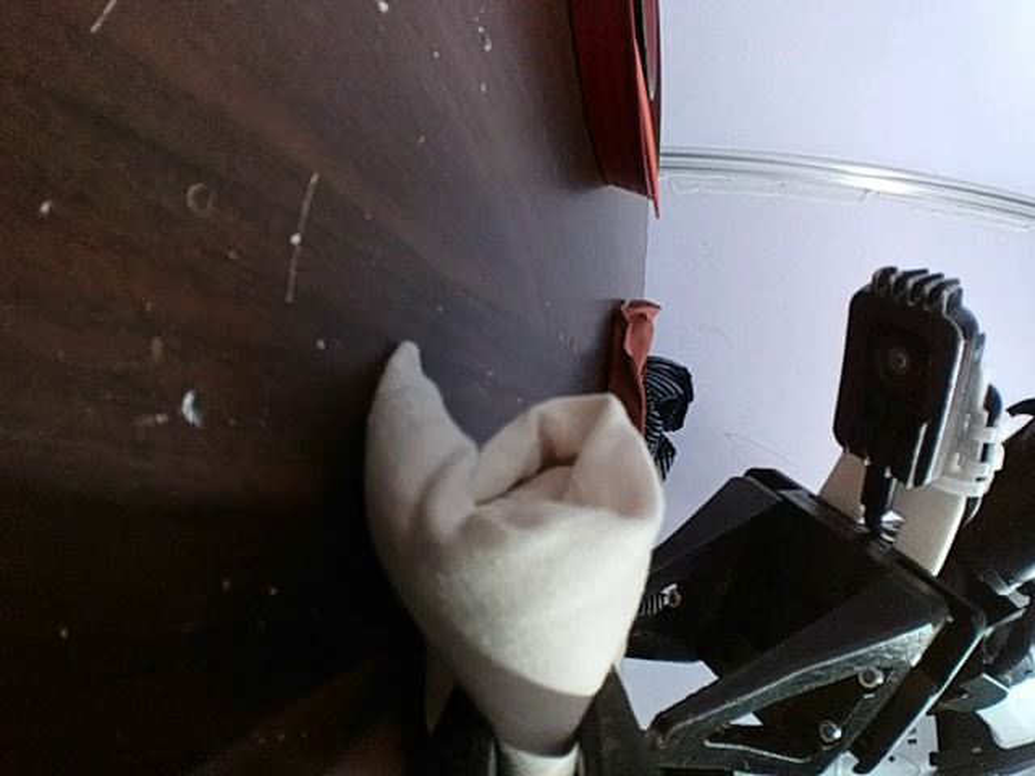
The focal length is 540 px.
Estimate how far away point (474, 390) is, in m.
0.131
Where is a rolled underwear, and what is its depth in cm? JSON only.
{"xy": [518, 550], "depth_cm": 7.0}
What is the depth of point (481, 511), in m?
0.075
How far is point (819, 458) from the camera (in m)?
0.681
